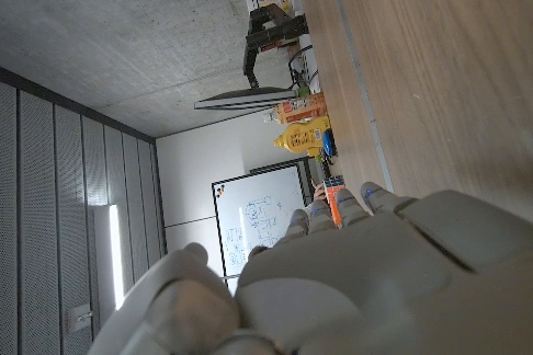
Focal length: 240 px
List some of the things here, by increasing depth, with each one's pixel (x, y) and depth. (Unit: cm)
black monitor arm: [286, 27]; 67.4 cm
blue object: [329, 148]; 67.7 cm
yellow mustard bottle: [299, 137]; 77.6 cm
whiteboard: [253, 210]; 201.0 cm

